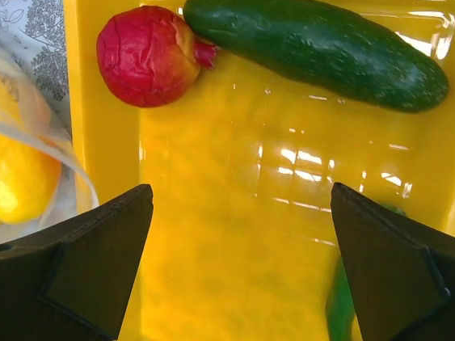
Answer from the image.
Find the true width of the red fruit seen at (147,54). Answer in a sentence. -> Width-wise, the red fruit seen at (147,54) comes in at 6.2 centimetres.
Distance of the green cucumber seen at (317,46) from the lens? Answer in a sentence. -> The z-distance from the camera to the green cucumber seen at (317,46) is 17.4 centimetres.
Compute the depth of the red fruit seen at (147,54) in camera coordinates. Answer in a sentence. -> The camera sees the red fruit seen at (147,54) at a depth of 18.6 centimetres.
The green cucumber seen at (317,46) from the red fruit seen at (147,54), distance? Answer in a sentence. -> The distance of the green cucumber seen at (317,46) from the red fruit seen at (147,54) is about 9.8 centimetres.
